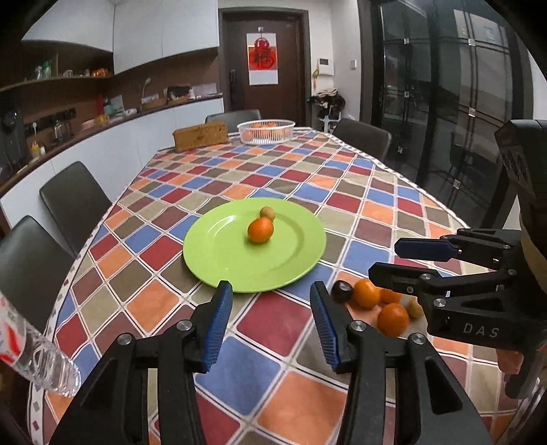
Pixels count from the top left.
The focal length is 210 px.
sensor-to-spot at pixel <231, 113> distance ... 118.0 centimetres
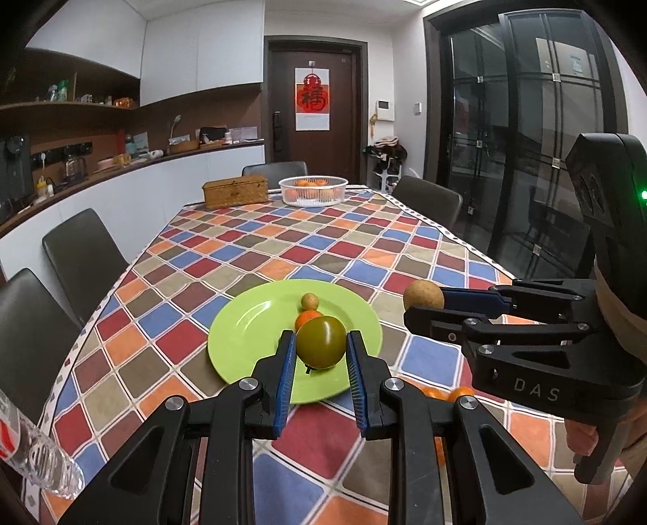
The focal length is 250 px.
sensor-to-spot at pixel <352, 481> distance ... 15.8 centimetres
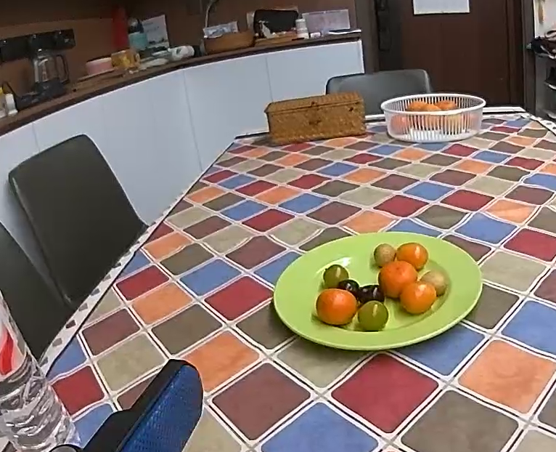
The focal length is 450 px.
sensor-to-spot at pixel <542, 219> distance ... 54.7 centimetres
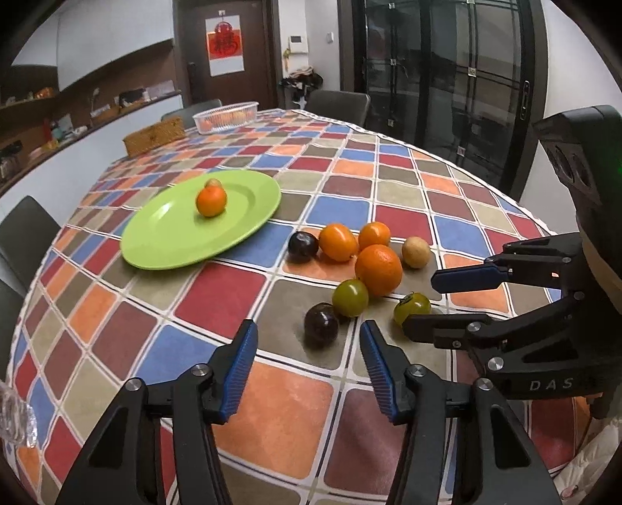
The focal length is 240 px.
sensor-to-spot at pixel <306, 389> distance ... 13.7 centimetres
